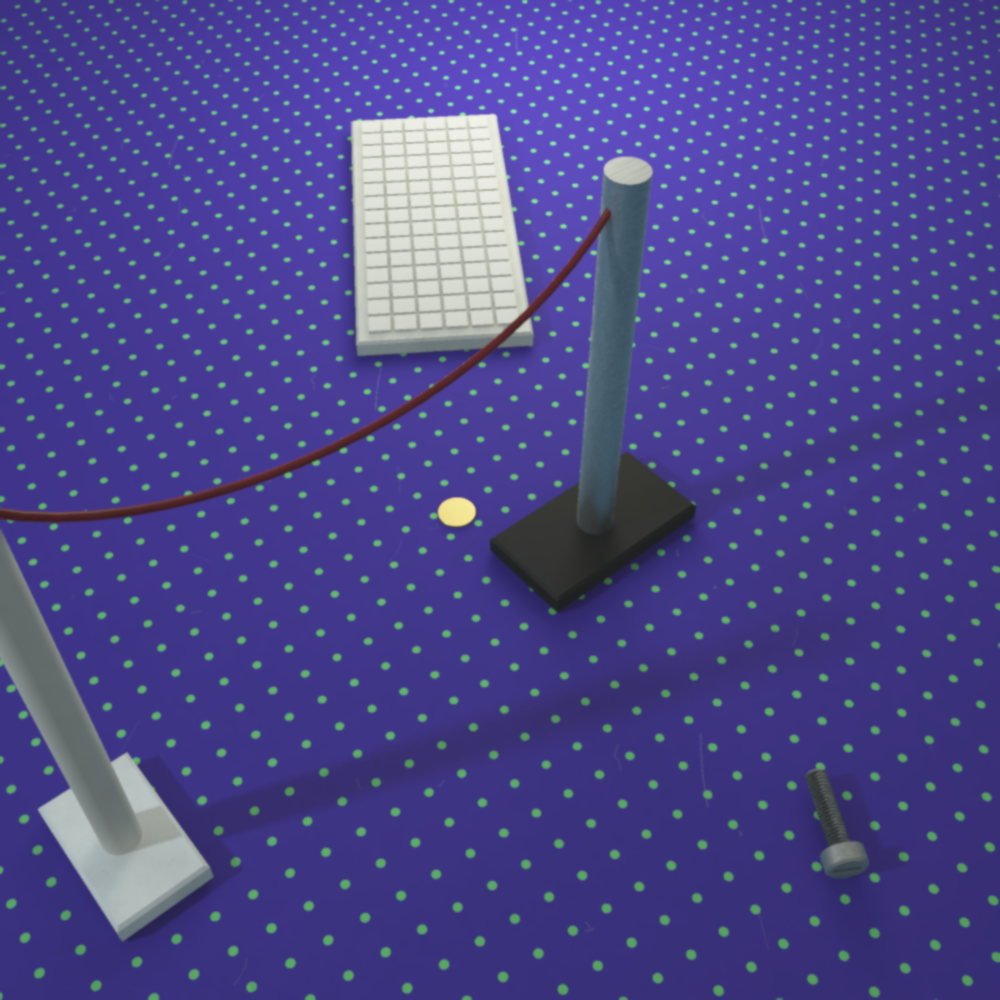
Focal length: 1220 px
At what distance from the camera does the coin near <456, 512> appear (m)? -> 0.798 meters
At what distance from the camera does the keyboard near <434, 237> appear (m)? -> 0.974 meters
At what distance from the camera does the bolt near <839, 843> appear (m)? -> 0.624 meters
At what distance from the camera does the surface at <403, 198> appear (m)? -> 1.004 meters
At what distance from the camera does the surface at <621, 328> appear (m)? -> 0.643 meters
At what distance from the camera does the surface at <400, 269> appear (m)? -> 0.942 meters
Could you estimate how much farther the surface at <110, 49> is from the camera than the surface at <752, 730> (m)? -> 0.503 meters
